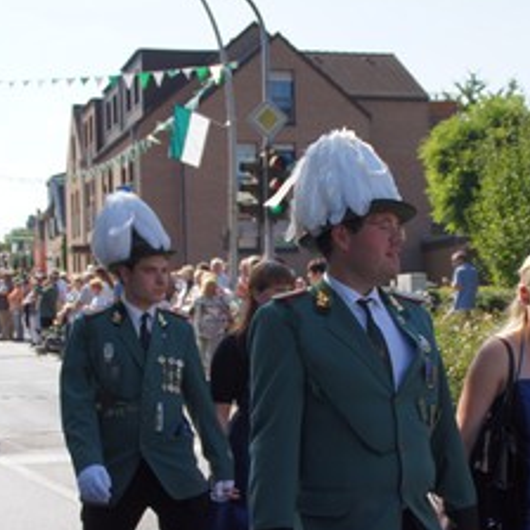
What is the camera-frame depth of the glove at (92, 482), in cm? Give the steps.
Opposite edges: (94, 464), (94, 504)
Real size across the line of sight ≈ 16.3 cm
Apparent size = 504 − 464 = 40 px
Focal length ≈ 1270 px
Depth = focal length × real size ÷ apparent size = 1270 × 16.3 ÷ 40 = 517.5 cm
